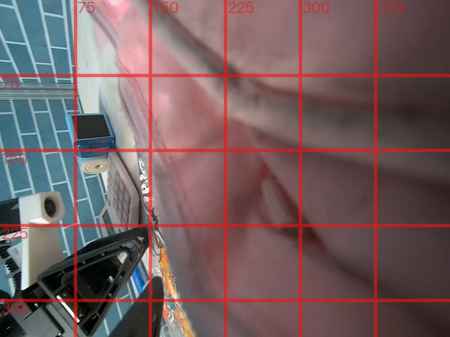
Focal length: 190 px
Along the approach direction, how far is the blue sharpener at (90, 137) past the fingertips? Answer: In the pointing direction, the distance still to close between the jaws and the blue sharpener at (90, 137) is 22.3 cm.
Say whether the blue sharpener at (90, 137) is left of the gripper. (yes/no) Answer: Yes.
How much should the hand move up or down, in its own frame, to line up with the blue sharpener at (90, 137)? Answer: In the end effector frame, the vertical misalignment between the approach axis and the blue sharpener at (90, 137) is 0.5 cm up.
